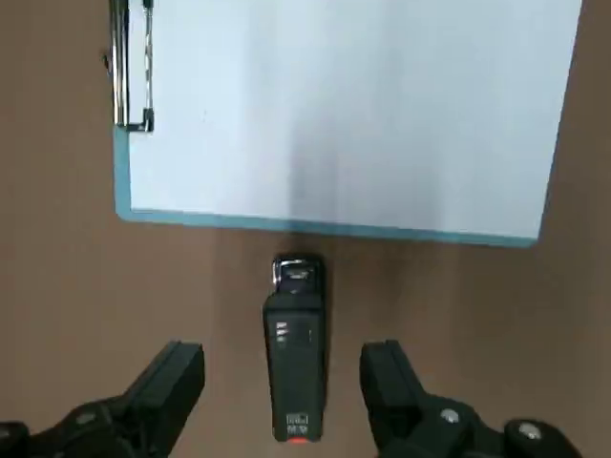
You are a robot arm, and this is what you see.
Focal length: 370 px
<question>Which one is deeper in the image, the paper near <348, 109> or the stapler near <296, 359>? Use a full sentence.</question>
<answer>Of the stapler near <296, 359> and the paper near <348, 109>, the one with the larger depth is the paper.</answer>
